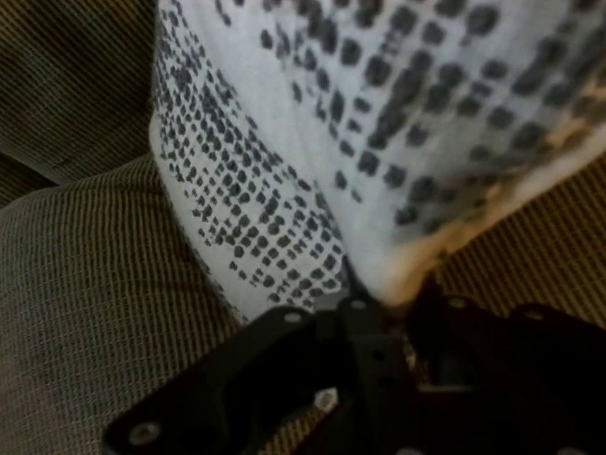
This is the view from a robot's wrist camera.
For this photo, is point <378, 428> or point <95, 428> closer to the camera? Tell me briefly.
Point <378, 428>.
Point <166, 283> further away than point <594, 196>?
yep
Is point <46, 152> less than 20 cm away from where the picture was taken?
nope
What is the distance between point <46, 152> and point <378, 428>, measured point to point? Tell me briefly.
~43 cm
